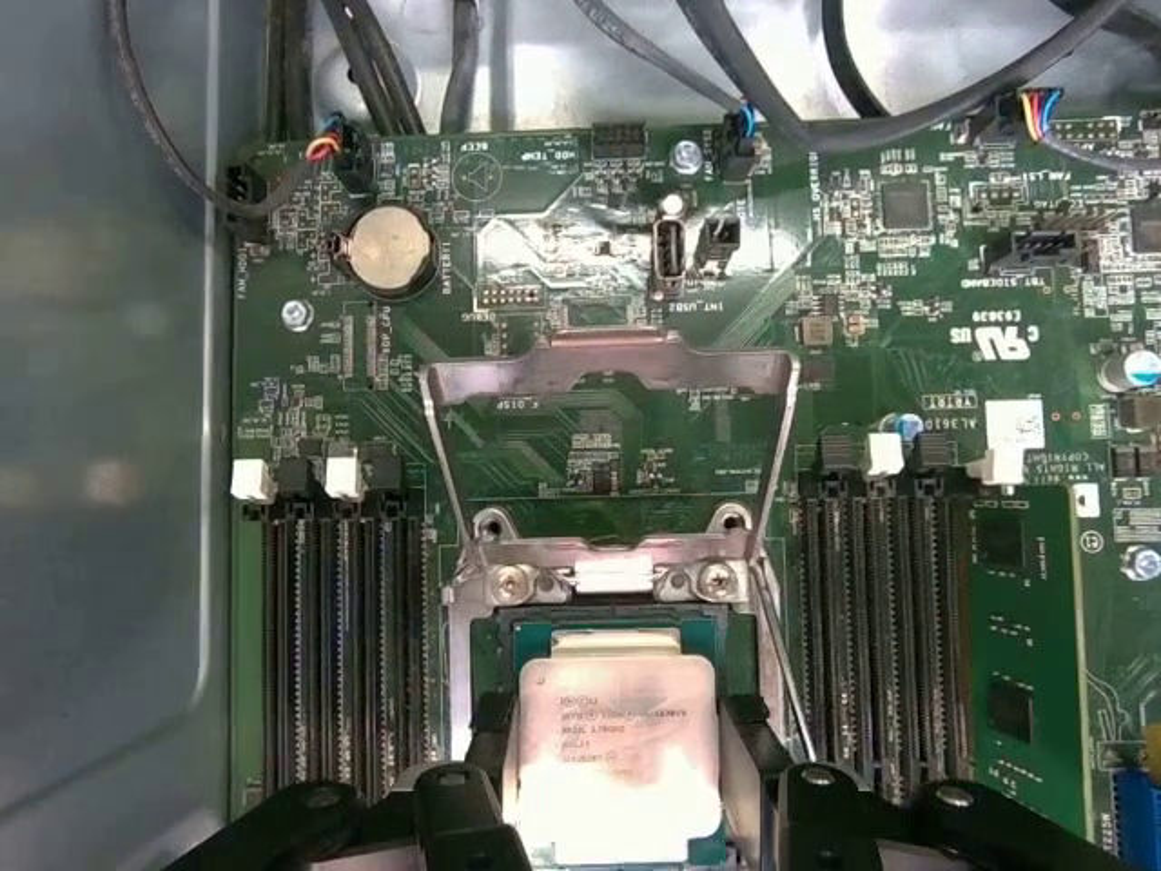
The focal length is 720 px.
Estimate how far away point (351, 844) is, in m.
0.099
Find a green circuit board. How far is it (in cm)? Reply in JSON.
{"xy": [877, 267], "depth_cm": 17.0}
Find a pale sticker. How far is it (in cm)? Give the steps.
Pixel: (1013, 418)
Edge pixels: (987, 424), (1043, 424)
Span in pixels = 1043 - 987 = 56 px
Actual span: about 1.3 cm
Distance from the camera = focal length * actual span / span in pixels = 720 * 1.3 / 56 = 16.7 cm
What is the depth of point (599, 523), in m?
0.167
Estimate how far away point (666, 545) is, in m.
0.162
